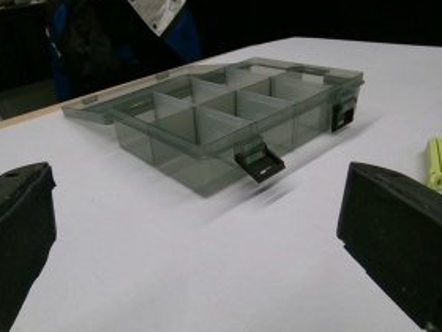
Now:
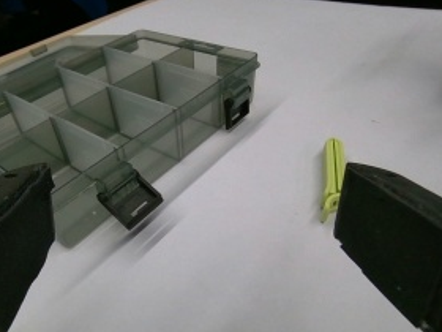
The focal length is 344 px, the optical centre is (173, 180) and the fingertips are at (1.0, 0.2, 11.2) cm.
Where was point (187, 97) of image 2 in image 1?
[303, 97]
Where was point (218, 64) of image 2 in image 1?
[325, 82]
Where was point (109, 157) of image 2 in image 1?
[246, 129]
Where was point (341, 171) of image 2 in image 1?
out of view
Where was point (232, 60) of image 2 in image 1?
[338, 79]
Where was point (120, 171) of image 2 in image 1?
[252, 141]
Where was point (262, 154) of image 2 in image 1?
[367, 150]
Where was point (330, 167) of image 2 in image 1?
[433, 157]
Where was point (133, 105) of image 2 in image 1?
[255, 104]
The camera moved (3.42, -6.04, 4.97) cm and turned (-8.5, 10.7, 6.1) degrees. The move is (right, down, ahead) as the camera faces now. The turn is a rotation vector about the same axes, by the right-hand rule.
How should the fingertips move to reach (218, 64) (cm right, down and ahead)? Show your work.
In image 1: (325, 82)
Lens distortion: small
Corrected for the turn = (325, 82) rotated by (8.5, -10.7, -6.1) degrees = (246, 19)
Parallax in y = 19 - 64 = -45 px
Pixels from centre = 19 - 180 = -161 px
Depth = (focal length * move down - pixels from centre * move ahead) / parallax = (344 * (-6.04) - (-161) * 4.97) / (-45) = (-2077.76 - (-800.17)) / (-45) = -1277.59 / (-45) = 28.4 cm
Right of the camera = (x - centre x) * depth / focal length = (218 - 173) * 28.4 / 344 = 3.7 cm
Down from the camera = (y - centre y) * depth / focal length = (64 - 180) * 28.4 / 344 = -9.6 cm
Offset = (right, down, depth) - fingertips = (3.7, -9.6, 28.4) - (1.0, 0.2, 11.2) = (2.7, -9.8, 17.2) cm
Between the fingers? no
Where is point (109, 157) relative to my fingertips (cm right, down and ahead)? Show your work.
In image 1: (246, 129)
Lens distortion: small
Corrected for the turn = (246, 129) rotated by (8.5, -10.7, -6.1) degrees = (173, 73)
Parallax in y = 73 - 157 = -84 px
Pixels from centre = 73 - 180 = -107 px
Depth = (focal length * move down - pixels from centre * move ahead) / parallax = (344 * (-6.04) - (-107) * 4.97) / (-84) = (-2077.76 - (-531.79)) / (-84) = -1545.97 / (-84) = 18.4 cm
Right of the camera = (x - centre x) * depth / focal length = (109 - 173) * 18.4 / 344 = -3.4 cm
Down from the camera = (y - centre y) * depth / focal length = (157 - 180) * 18.4 / 344 = -1.2 cm
Offset = (right, down, depth) - fingertips = (-3.4, -1.2, 18.4) - (1.0, 0.2, 11.2) = (-4.4, -1.4, 7.2) cm
Between the fingers? no
